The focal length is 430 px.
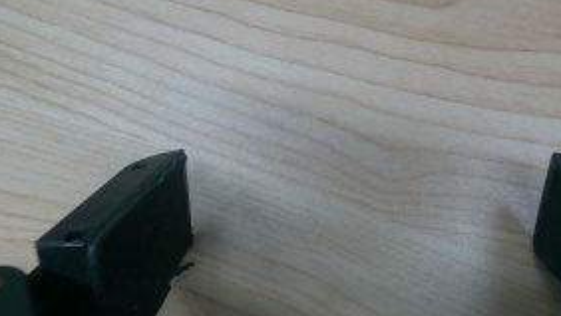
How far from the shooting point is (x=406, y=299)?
0.095m

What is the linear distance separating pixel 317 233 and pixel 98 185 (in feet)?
0.188

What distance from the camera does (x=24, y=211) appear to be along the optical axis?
0.114m

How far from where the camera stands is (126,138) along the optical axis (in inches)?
4.78

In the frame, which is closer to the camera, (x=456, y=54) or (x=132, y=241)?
(x=132, y=241)

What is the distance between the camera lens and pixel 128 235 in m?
0.070

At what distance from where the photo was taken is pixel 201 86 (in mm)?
127

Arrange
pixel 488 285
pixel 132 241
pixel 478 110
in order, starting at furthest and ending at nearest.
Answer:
pixel 478 110 → pixel 488 285 → pixel 132 241

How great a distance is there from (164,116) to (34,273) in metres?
0.065

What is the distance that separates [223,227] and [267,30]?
6.4cm

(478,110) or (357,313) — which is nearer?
(357,313)

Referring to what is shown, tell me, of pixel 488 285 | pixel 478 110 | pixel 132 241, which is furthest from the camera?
pixel 478 110

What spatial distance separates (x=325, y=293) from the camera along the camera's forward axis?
98 millimetres

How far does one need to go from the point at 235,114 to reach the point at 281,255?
42mm

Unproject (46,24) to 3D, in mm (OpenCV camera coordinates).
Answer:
(-74, -42, 143)

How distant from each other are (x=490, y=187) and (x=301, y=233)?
0.049 meters

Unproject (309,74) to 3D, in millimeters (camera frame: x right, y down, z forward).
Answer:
(9, -24, 126)

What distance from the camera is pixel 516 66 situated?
12.2 cm

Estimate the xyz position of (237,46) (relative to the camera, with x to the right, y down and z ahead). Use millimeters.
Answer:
(-13, -34, 133)

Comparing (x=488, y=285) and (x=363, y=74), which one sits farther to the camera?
(x=363, y=74)

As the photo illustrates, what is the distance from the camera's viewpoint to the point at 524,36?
0.127m

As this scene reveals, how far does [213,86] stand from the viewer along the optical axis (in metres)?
0.127

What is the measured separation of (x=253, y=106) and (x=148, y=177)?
5.0 centimetres
